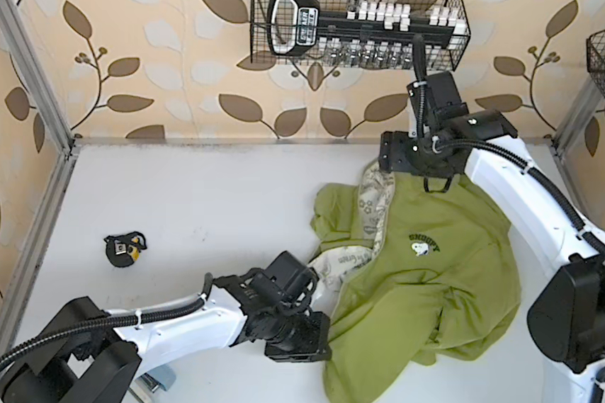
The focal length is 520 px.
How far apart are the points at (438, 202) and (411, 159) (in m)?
0.241
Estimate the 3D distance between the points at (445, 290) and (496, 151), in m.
0.380
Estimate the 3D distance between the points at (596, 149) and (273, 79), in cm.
73.4
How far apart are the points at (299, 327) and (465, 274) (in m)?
0.334
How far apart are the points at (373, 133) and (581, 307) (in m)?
0.781
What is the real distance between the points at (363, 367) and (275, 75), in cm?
62.1
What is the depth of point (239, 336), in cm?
63.4
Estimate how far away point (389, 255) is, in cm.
97.3
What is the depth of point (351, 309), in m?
0.897
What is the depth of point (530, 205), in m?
0.575
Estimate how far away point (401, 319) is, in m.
0.889
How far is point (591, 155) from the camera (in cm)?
117.7
